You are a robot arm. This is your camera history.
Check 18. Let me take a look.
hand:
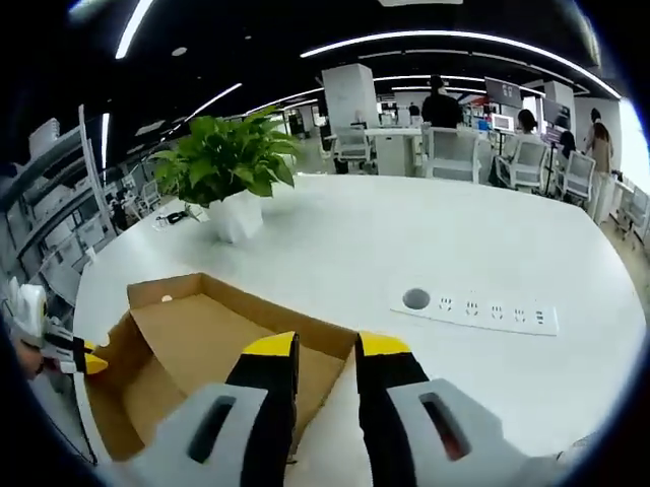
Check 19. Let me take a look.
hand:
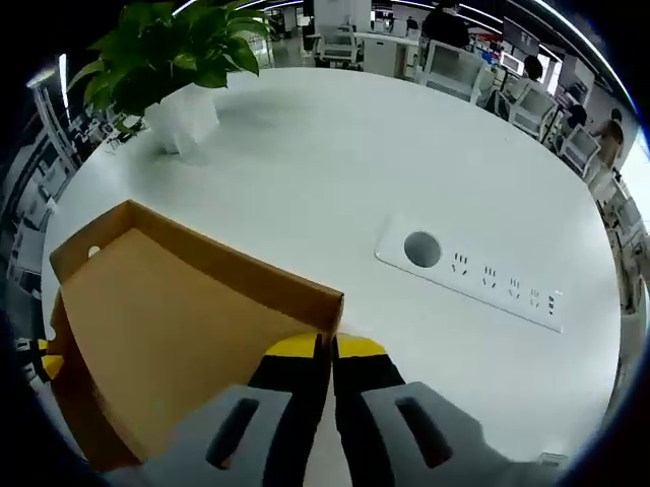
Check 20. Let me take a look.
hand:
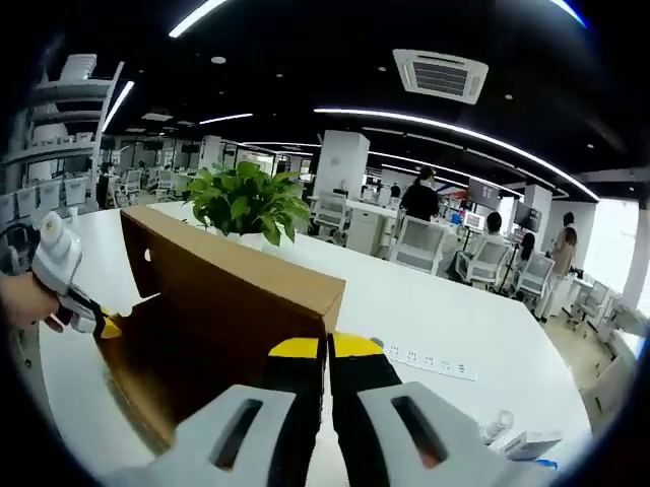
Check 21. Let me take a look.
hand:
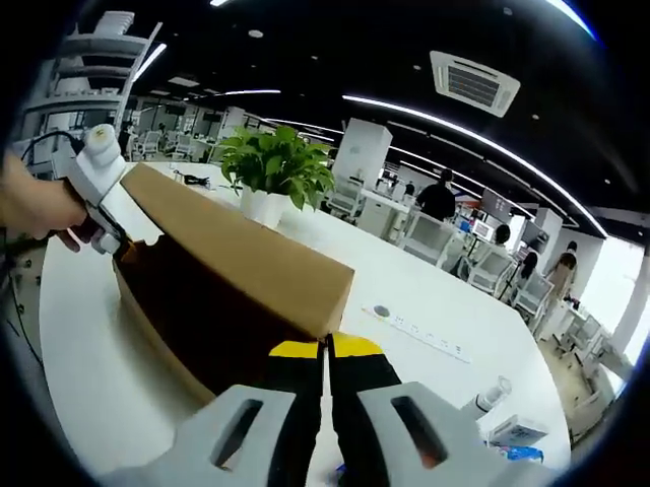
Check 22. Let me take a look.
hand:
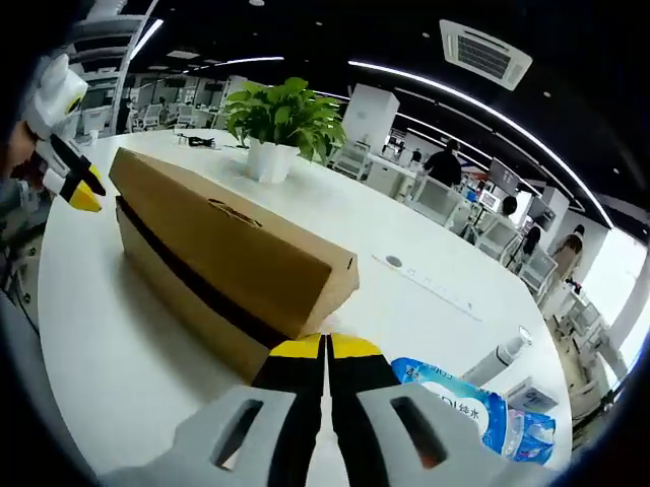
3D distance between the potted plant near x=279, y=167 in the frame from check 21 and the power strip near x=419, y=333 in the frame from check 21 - 51.9 centimetres
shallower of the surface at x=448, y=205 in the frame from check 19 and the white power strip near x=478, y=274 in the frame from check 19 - The white power strip near x=478, y=274 in the frame from check 19
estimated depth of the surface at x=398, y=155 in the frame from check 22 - 524.2 centimetres
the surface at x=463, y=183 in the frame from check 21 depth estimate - 523.1 centimetres
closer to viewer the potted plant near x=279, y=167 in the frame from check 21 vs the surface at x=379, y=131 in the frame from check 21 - The potted plant near x=279, y=167 in the frame from check 21
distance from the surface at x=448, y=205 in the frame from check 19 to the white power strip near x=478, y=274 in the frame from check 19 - 9.4 centimetres
